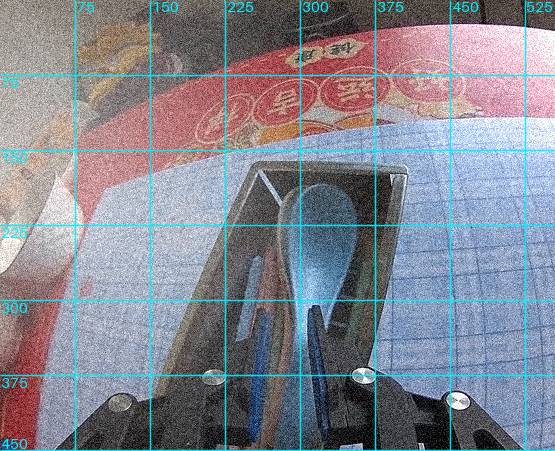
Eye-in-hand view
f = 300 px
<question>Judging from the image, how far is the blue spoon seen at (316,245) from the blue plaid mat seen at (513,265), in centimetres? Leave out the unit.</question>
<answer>11.6</answer>
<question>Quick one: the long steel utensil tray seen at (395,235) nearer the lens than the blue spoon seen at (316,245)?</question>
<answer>Yes</answer>
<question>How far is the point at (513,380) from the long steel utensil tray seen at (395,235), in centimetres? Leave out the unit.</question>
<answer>10.0</answer>
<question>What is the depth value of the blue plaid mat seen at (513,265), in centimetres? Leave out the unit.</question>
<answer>13.3</answer>
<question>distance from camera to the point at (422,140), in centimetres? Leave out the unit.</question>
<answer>20.4</answer>
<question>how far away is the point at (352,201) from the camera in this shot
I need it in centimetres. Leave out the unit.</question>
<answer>17.6</answer>
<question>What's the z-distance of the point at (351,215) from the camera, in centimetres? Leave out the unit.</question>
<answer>17.0</answer>
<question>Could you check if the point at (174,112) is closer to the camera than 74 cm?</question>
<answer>Yes</answer>
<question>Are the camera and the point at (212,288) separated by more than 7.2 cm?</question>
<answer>Yes</answer>
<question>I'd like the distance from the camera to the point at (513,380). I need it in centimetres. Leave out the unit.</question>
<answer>10.3</answer>
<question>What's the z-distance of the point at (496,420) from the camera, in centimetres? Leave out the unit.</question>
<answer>9.6</answer>
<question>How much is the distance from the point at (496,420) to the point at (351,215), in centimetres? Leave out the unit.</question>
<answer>13.9</answer>
